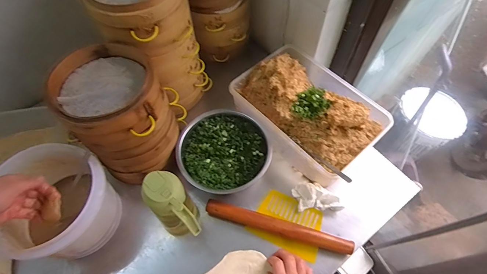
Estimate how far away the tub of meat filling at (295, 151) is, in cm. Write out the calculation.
Edge pixels: (234, 78), (337, 181)
Real span ≈ 33.7 cm
Apparent span = √((337 - 234)² + (181 - 78)²) = 146 px
Focal length ≈ 300 px
Distance = focal length · real span / apparent span = 300 · 33.7 / 146 = 69.2 cm
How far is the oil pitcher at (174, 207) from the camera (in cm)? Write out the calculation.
Edge pixels: (155, 170), (194, 236)
Real span ≈ 13.7 cm
Apparent span = √((194 - 155)² + (236 - 170)²) = 77 px
Distance = focal length · real span / apparent span = 300 · 13.7 / 77 = 53.4 cm
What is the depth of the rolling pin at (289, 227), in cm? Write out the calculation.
Edge pixels: (206, 205), (354, 249)
Real span ≈ 30.8 cm
Apparent span = √((354 - 206)² + (249 - 205)²) = 154 px
Distance = focal length · real span / apparent span = 300 · 30.8 / 154 = 60.0 cm
